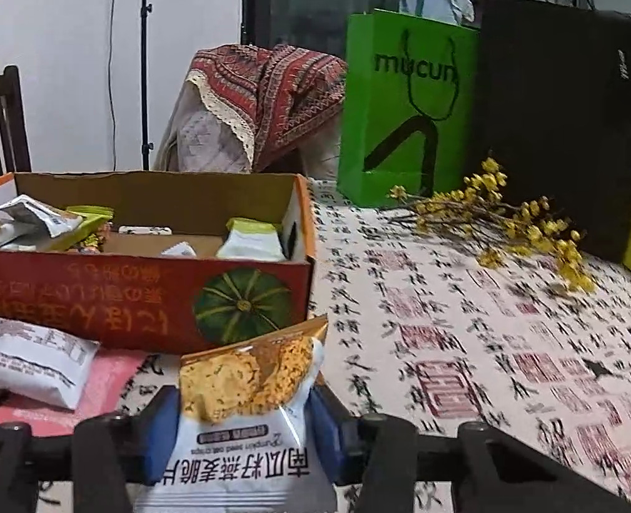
Q1. Given the black bag located at (563, 117) and the snack pack located at (251, 411), return the one farther from the camera.
(1) the black bag (2) the snack pack
A1. (1)

Q2. Given the green bag located at (407, 111) and the box located at (100, 298), return the one farther from the camera.
(1) the box (2) the green bag
A2. (2)

Q3. Given the table located at (463, 336) and the pink card located at (104, 385), return the one farther from the camera.
(1) the table (2) the pink card
A3. (1)

Q4. Given point (237, 11) and point (458, 248), return the one farther from the camera.
(1) point (458, 248) (2) point (237, 11)
A4. (2)

Q5. Given point (328, 233) and point (432, 370), return the one farther from the camera.
(1) point (432, 370) (2) point (328, 233)
A5. (2)

Q6. Given point (559, 303) and point (365, 450), return the one farther from the camera.
(1) point (559, 303) (2) point (365, 450)
A6. (1)

Q7. In this photo, does point (439, 276) lie less than 10in from the point the shot was taken from?
(1) Yes (2) No
A7. (2)

Q8. Could you tell me how far apart the black bag located at (563, 117) and the table located at (463, 336) really are?
(1) 61in (2) 38in (3) 15in (4) 24in
A8. (3)

